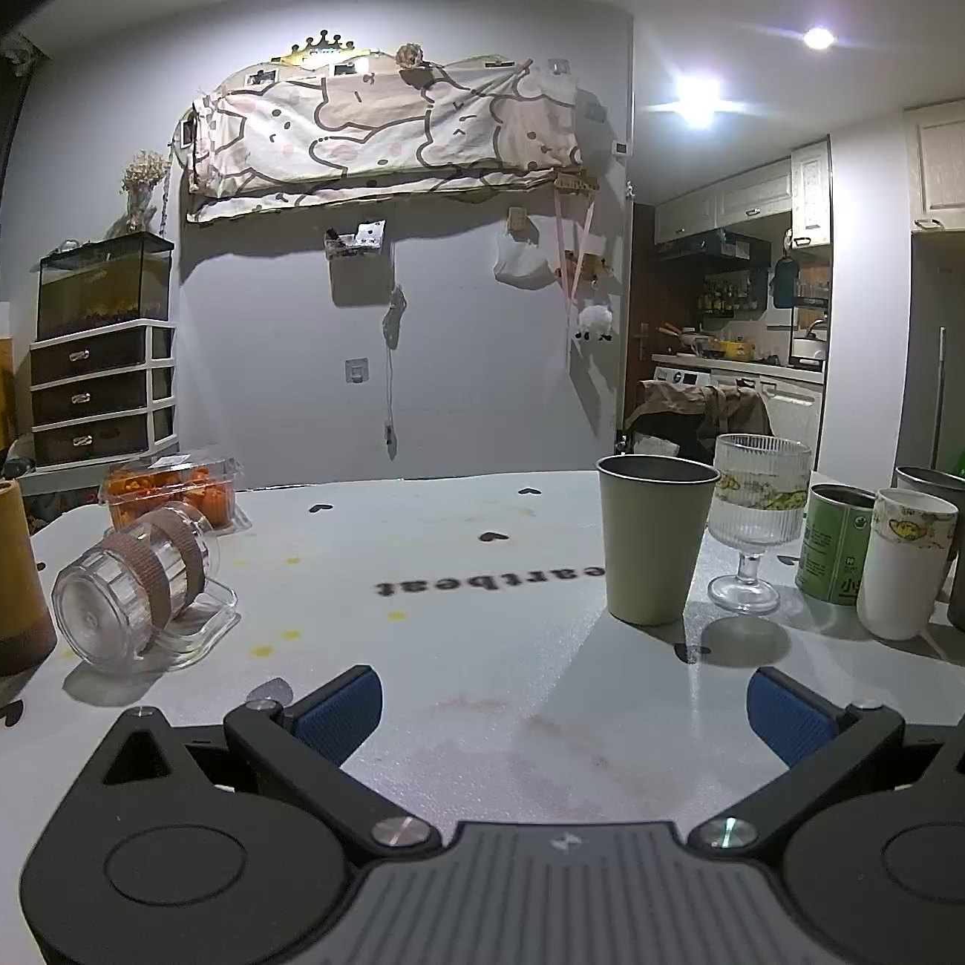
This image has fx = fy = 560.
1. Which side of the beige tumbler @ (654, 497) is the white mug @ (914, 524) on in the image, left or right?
Right.
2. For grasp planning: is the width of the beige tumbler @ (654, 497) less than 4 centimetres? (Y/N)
N.
